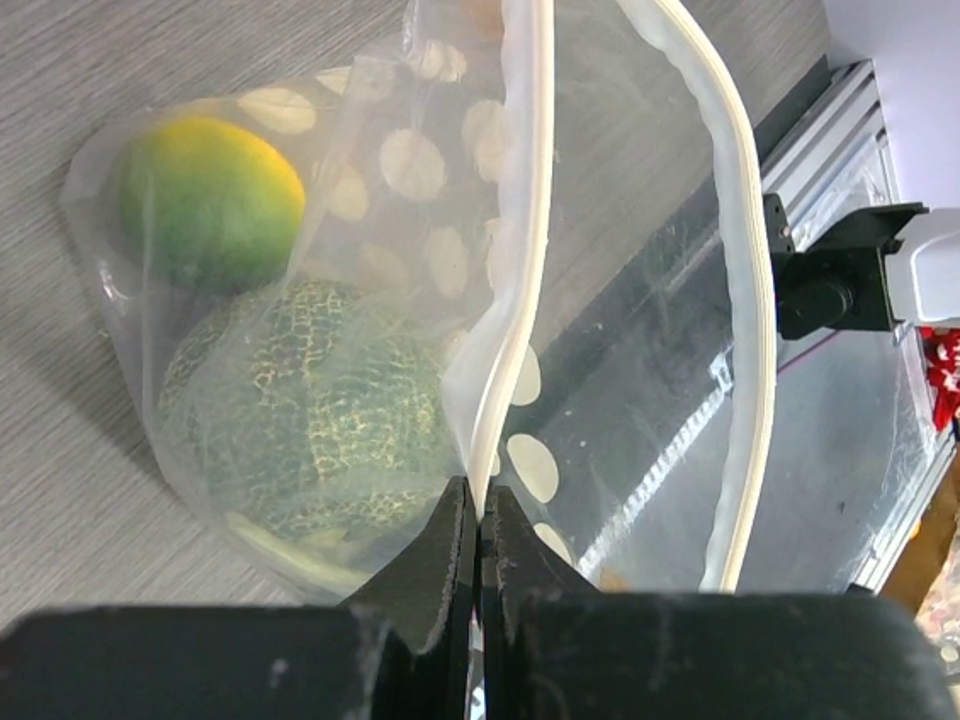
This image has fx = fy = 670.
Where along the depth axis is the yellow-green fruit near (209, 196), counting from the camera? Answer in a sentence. Relative to the camera, the yellow-green fruit near (209, 196) sits at a depth of 10.5 in.
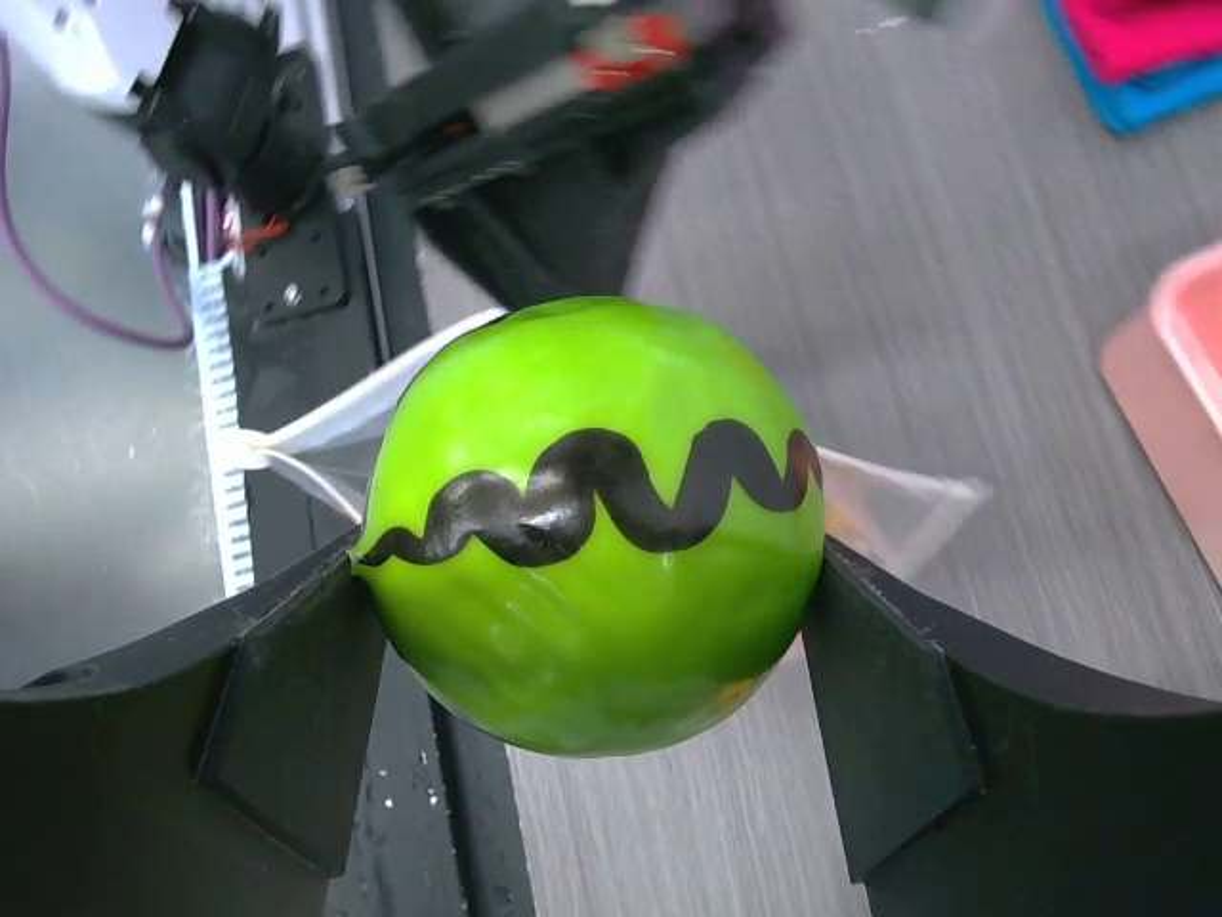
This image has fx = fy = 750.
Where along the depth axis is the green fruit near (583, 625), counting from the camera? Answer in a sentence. Relative to the camera, the green fruit near (583, 625) sits at a depth of 4.1 in.
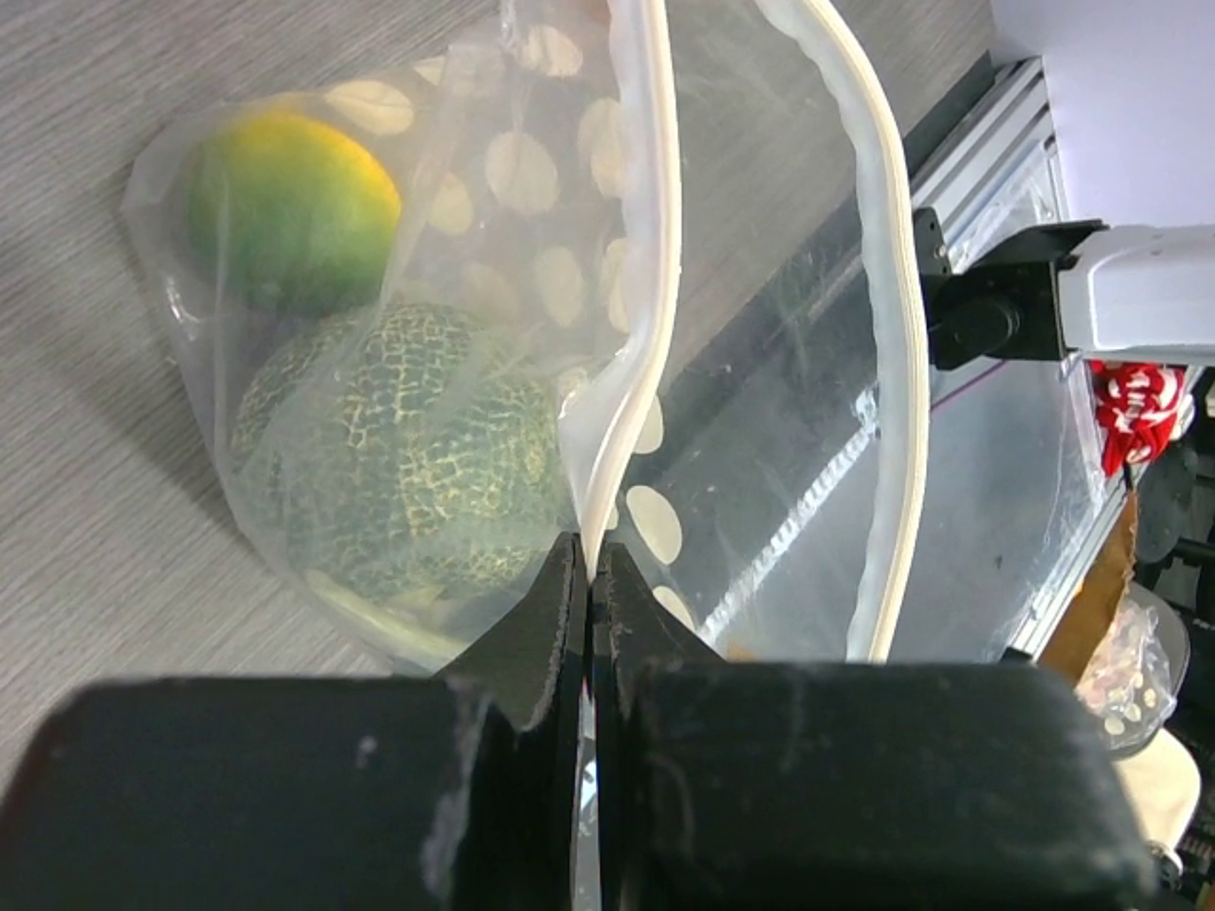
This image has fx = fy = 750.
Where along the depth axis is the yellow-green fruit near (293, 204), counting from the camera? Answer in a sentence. Relative to the camera, the yellow-green fruit near (293, 204) sits at a depth of 10.2 in.
